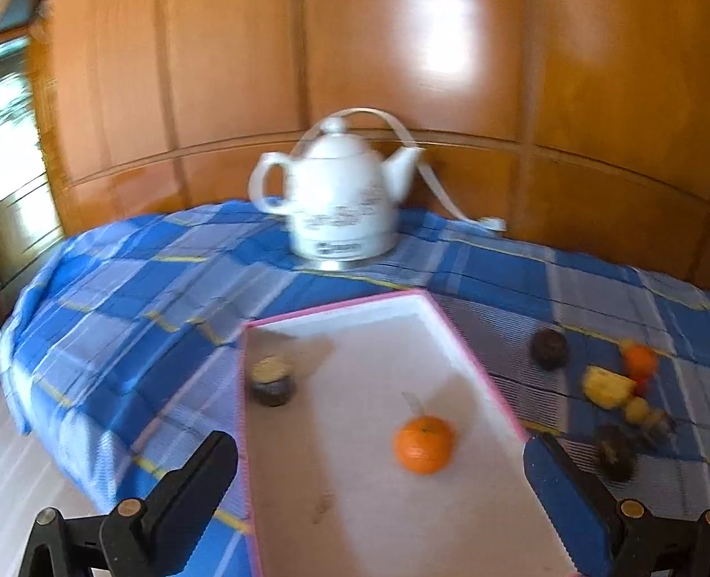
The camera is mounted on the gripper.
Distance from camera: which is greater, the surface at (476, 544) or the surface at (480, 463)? The surface at (480, 463).
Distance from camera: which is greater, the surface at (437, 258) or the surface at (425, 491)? The surface at (437, 258).
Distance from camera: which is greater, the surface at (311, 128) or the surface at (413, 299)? The surface at (311, 128).
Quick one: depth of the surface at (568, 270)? About 445 mm.
